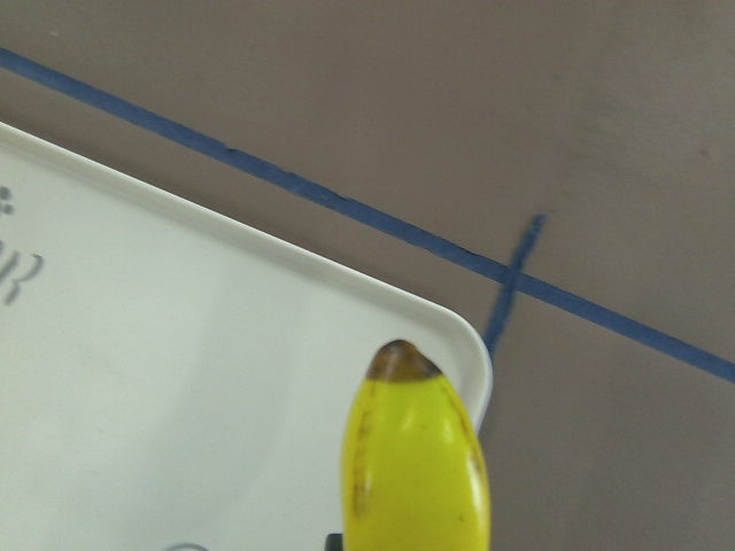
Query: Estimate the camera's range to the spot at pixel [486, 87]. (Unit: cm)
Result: Depth: 30.1 centimetres.
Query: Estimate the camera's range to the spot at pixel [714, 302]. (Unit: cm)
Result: Depth: 30.1 centimetres.
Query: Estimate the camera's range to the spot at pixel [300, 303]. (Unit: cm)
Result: Depth: 28.0 centimetres.
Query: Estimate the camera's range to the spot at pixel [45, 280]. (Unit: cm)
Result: Depth: 27.2 centimetres.
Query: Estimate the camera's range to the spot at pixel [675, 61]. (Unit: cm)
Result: Depth: 31.2 centimetres.
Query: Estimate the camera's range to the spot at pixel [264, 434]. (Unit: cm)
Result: Depth: 27.3 centimetres.
